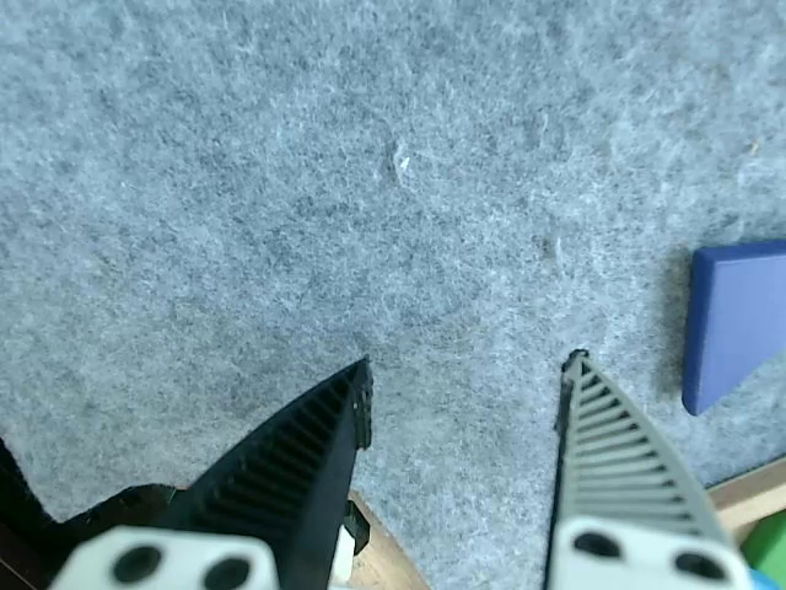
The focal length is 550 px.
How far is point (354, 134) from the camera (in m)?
0.132
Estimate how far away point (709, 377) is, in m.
0.147
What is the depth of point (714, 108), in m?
0.127
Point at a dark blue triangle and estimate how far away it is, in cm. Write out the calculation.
Pixel: (737, 320)
Edges: (733, 245), (733, 389)
Apparent size = 389 - 245 = 144 px
Physical size ≈ 3.9 cm
Distance = focal length × physical size / apparent size = 550 × 3.9 / 144 = 14.9 cm
